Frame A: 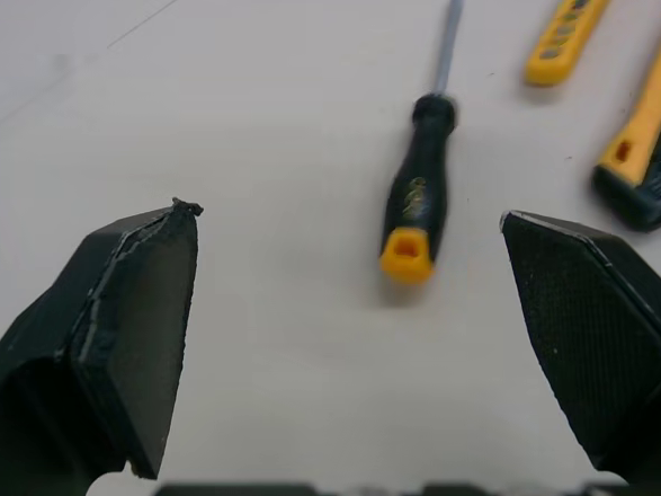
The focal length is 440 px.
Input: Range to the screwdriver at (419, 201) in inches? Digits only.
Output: 5.9
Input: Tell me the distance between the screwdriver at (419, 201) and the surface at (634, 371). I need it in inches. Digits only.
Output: 3.8
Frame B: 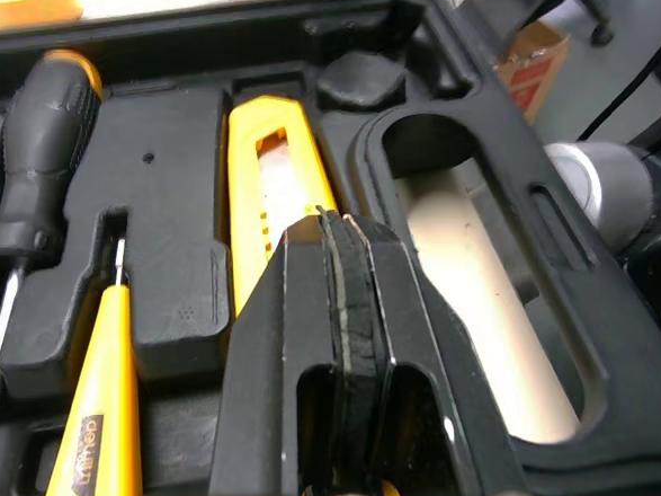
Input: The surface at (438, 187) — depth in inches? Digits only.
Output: 5.4
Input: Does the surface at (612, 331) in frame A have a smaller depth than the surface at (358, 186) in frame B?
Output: yes
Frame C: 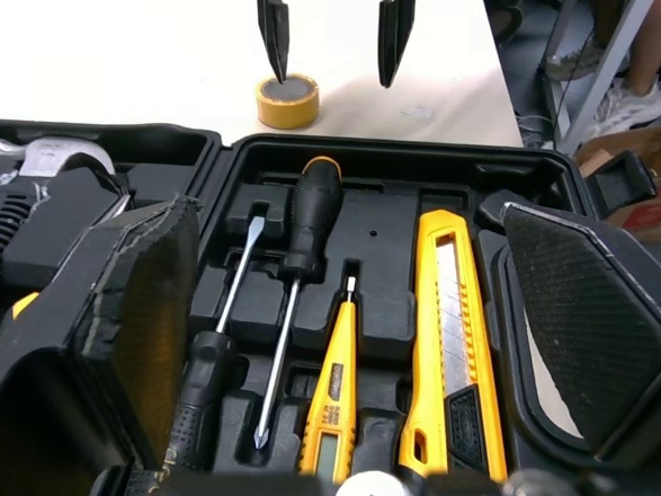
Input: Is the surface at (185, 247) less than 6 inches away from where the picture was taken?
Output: yes
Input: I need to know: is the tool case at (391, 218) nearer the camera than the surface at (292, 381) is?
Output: no
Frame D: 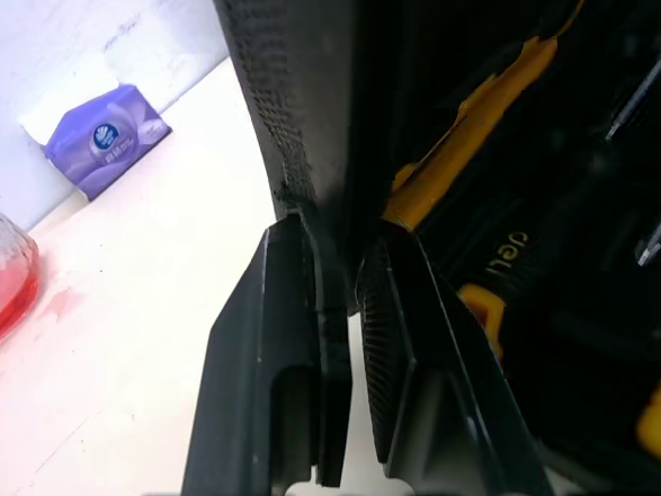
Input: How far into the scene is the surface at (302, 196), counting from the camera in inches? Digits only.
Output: 3.3
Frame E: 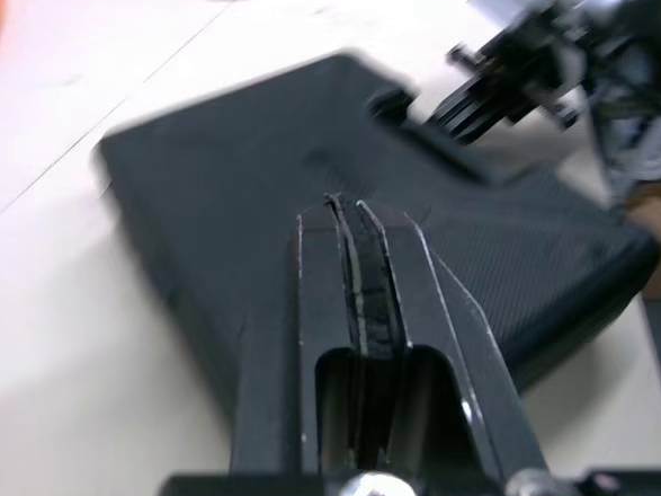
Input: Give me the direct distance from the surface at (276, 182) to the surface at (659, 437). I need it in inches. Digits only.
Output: 7.5
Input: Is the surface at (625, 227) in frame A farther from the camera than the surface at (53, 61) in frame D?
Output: no
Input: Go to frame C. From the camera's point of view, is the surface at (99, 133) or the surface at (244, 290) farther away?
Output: surface at (99, 133)
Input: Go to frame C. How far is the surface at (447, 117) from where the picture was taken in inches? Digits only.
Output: 12.1
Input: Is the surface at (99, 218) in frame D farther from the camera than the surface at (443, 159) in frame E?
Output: yes
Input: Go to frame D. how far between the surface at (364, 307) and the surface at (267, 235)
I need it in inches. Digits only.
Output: 0.9
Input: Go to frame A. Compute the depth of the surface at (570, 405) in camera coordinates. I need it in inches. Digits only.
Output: 2.9
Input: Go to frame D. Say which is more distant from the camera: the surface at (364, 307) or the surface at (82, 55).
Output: surface at (82, 55)
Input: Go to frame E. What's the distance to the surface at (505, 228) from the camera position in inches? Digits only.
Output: 6.8
